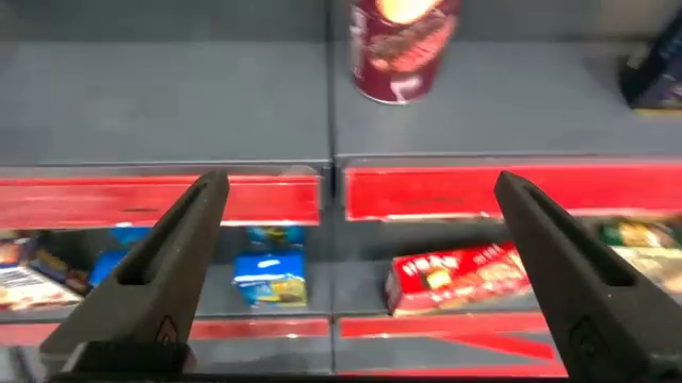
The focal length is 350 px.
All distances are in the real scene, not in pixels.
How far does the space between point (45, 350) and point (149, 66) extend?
0.985 feet

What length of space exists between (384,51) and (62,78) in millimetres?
271

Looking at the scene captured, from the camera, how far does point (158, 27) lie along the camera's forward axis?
335 mm

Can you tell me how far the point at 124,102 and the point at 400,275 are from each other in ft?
1.366

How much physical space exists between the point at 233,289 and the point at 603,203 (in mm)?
554

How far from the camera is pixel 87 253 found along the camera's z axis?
2.108 feet

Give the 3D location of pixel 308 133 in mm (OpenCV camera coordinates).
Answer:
(-22, -44, 261)

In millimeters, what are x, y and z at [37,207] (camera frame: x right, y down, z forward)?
(-218, 12, 253)

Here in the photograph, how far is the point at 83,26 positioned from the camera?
33.5 centimetres

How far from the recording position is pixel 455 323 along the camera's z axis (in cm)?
61.9

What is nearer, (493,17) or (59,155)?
(59,155)

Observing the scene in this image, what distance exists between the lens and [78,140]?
0.839 ft

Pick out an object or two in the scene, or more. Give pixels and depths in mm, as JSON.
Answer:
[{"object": "maroon can", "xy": [403, 48], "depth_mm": 237}]

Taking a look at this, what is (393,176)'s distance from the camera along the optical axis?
0.246 meters

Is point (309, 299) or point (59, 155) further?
point (309, 299)

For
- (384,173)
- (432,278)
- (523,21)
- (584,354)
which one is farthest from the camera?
(432,278)

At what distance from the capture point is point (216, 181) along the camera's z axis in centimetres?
11.1

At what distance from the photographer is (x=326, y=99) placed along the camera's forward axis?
0.925 feet
